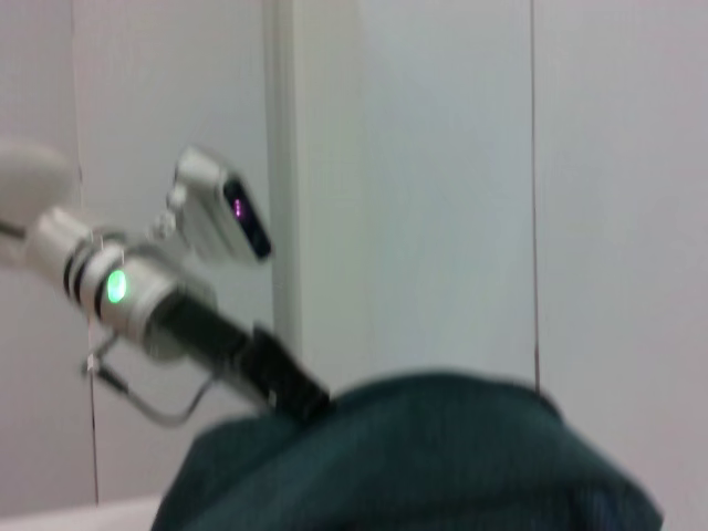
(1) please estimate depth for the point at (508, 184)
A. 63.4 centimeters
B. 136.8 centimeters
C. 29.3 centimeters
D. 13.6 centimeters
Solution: A
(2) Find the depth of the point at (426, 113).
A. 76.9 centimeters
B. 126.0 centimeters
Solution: A
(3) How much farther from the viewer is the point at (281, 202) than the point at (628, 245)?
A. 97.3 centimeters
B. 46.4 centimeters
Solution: A
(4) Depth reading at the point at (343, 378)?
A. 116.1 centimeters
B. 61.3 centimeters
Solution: A
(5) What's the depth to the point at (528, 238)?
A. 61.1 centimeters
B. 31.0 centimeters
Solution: A
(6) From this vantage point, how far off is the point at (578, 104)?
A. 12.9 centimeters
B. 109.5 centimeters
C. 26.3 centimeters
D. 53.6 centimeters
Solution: D
